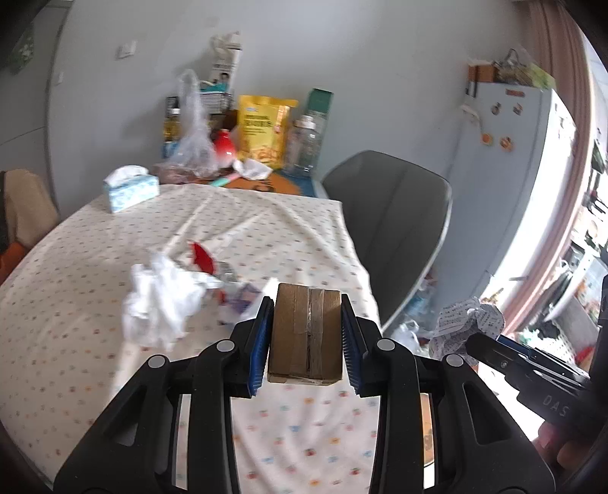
Let me check the distance from the small taped brown cardboard box seen at (305, 334) to the spot at pixel (466, 81).
A) 139 centimetres
B) 69 centimetres
C) 565 centimetres
D) 280 centimetres
A
Let me check the distance from the spot at pixel (414, 131) to the spot at pixel (216, 364).
A) 216 centimetres
B) 118 centimetres
B
Let me check the distance from the spot at pixel (345, 265) to the spot at pixel (334, 367).
A) 31 centimetres
B) 61 centimetres
A
Let me check the distance from the spot at pixel (460, 227) to the spot at pixel (486, 347).
A) 55 centimetres
B) 104 centimetres
B
Is the spot at pixel (334, 367) out past 11 centimetres from the camera?
A) Yes
B) No
B
Can you tell me which is farther away, the small taped brown cardboard box seen at (305, 334) or the spot at pixel (414, 131)?
A) the small taped brown cardboard box seen at (305, 334)
B) the spot at pixel (414, 131)
B
How much farther away does the spot at pixel (460, 227) sit than the spot at pixel (486, 347)?
A) 82 centimetres
B) 51 centimetres
C) 131 centimetres
D) 32 centimetres
A
